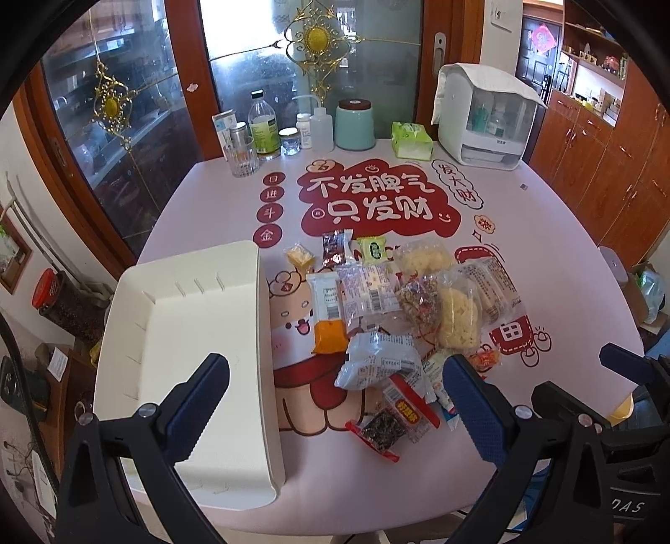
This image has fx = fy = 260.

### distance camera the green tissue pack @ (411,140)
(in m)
I'd say 0.567 metres.

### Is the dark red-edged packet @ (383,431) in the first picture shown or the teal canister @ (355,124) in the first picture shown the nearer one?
The dark red-edged packet is in front.

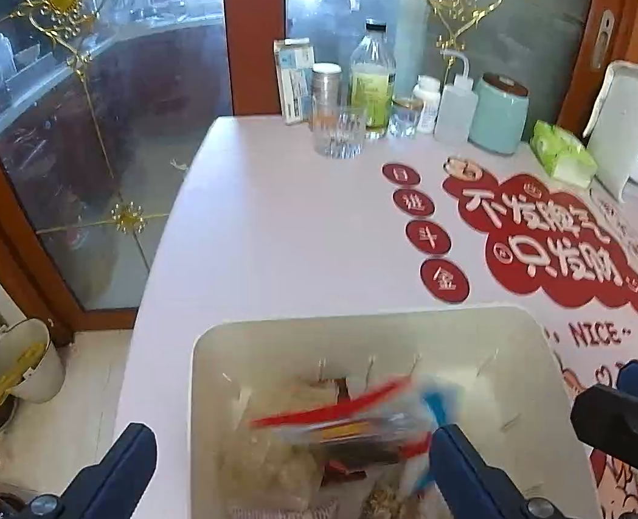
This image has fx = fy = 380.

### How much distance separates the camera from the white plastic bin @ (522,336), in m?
I'd say 0.251 metres.

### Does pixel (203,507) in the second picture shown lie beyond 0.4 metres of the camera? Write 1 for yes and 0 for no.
0

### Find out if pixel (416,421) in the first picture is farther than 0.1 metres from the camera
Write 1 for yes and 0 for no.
1

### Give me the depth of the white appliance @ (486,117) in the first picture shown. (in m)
Its depth is about 0.478 metres.

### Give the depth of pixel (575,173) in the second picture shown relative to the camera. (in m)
Roughly 0.575 metres.

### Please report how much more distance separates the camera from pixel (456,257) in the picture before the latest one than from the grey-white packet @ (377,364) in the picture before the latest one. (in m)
Approximately 0.159 metres.

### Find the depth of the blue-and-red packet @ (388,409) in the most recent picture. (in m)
Estimated at 0.224 metres.

